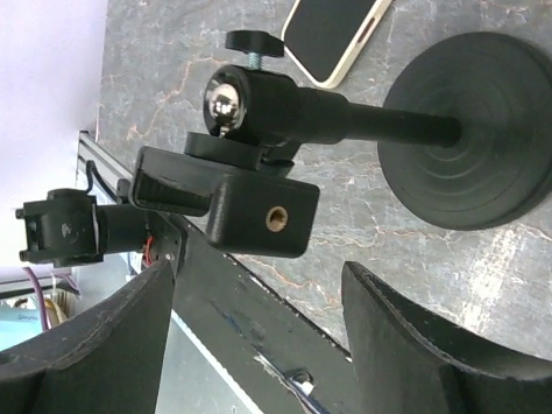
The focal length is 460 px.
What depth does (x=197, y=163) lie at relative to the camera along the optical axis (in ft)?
0.475

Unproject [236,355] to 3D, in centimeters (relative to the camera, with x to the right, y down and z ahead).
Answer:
(-4.0, 14.9, 45.8)

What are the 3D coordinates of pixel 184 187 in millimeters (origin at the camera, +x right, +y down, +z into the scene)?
(-30, -7, 149)

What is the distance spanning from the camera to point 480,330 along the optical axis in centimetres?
27.1

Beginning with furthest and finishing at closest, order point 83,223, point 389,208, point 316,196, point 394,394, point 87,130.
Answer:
point 87,130, point 83,223, point 389,208, point 316,196, point 394,394

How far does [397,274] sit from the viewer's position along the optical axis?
31.3 cm

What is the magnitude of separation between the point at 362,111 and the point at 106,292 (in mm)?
653

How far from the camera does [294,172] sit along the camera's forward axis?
15.18 inches

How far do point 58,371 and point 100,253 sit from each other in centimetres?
50.4

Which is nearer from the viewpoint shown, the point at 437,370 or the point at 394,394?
the point at 437,370

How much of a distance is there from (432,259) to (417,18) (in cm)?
15.4

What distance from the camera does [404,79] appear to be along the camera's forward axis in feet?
0.938

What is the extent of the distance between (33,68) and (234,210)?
73.4cm

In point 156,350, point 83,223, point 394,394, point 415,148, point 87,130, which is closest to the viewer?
point 394,394

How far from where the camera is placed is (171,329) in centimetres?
56.9

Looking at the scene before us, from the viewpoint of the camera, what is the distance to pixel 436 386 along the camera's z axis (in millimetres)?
69

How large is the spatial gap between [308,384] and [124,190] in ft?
1.306

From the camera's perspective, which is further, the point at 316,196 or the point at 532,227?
the point at 532,227

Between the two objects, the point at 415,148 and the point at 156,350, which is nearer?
the point at 156,350

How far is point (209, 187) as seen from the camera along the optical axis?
0.137 m

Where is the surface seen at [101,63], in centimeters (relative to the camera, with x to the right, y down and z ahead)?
(-30.3, -24.9, 78.0)

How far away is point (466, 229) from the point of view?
0.266 m

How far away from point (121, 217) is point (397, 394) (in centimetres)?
51.2
